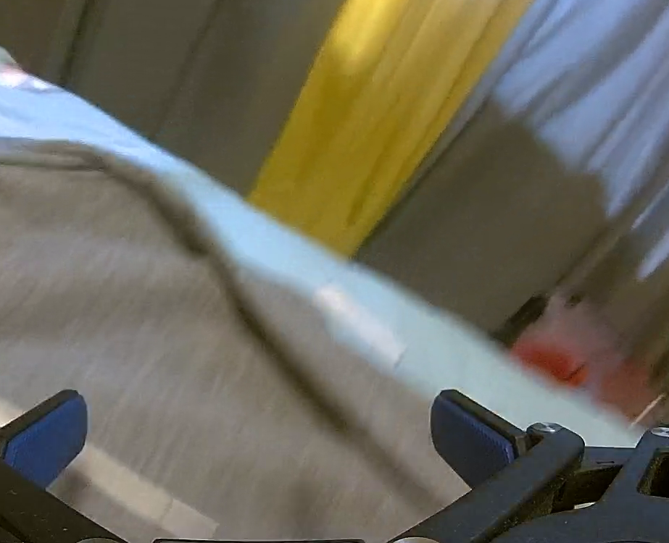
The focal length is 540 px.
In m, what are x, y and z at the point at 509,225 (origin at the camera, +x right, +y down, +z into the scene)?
(0.401, -0.103, 1.200)

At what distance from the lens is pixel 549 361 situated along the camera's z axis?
1085 mm

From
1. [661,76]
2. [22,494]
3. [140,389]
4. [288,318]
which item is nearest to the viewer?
[22,494]

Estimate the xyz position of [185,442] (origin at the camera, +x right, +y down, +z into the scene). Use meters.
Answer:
(-0.066, 0.078, 0.232)

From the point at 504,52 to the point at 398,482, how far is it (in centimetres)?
97.0

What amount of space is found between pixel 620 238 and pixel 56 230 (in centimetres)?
124.3

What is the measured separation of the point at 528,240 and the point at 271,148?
620 mm

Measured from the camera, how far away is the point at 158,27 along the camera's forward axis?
968 millimetres

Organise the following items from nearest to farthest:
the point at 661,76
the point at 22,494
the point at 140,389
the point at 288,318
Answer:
the point at 22,494, the point at 140,389, the point at 288,318, the point at 661,76

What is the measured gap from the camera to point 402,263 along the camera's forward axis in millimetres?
1279

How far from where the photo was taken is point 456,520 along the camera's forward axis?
0.07m

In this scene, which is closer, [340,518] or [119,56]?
[340,518]

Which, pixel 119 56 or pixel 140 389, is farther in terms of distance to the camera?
pixel 119 56

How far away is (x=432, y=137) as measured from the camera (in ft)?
3.50

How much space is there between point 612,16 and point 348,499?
111.4cm

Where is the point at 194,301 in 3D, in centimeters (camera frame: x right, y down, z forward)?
(-7.9, 1.7, 30.4)

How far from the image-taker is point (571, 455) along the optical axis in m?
0.09

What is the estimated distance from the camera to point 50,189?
0.30m

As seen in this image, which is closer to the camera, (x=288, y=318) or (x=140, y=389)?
(x=140, y=389)

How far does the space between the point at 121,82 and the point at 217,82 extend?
205 mm

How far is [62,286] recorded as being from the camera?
0.833 feet

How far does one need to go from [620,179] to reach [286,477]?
1154mm

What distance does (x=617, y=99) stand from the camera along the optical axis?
103.1 cm
